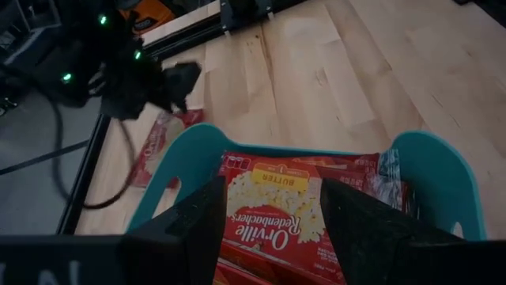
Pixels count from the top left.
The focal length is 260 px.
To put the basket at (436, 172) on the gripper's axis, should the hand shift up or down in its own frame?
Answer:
Move the gripper down.
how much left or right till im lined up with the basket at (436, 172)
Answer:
Roughly 133 mm to the right for the basket.
